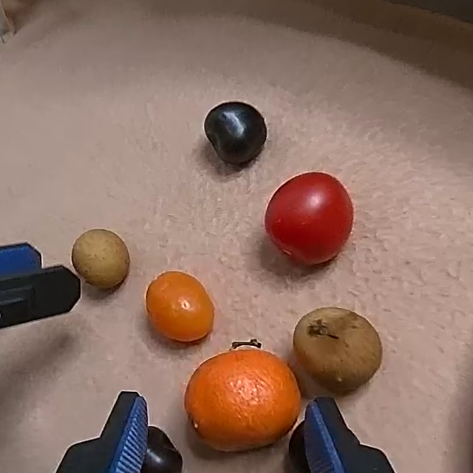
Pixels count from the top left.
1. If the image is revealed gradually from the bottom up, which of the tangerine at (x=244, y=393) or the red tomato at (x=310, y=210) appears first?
The tangerine.
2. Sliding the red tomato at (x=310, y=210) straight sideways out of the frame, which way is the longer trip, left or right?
Left.
